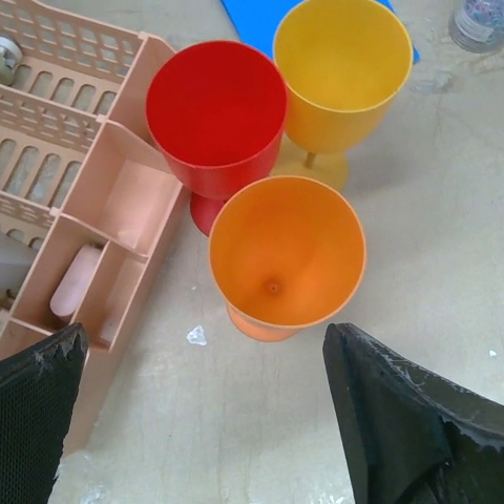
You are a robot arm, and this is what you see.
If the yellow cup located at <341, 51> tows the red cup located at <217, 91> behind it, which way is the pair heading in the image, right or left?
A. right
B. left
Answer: A
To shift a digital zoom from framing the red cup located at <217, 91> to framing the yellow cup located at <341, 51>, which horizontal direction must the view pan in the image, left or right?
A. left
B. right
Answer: B
